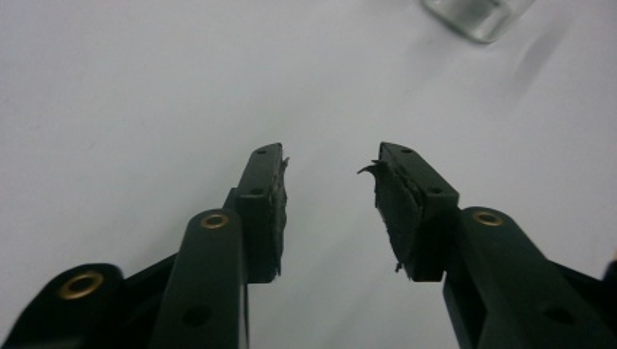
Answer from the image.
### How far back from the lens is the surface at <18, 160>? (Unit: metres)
Somewhere near 0.161 metres.

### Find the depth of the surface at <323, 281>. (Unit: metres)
It's 0.160 metres away.

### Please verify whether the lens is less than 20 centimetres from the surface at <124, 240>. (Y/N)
Y.

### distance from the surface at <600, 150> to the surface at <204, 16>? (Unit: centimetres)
My estimate is 29.2 centimetres.

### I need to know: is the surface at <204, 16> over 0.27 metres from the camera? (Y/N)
N.

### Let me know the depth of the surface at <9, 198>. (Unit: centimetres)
About 15.4 centimetres from the camera.

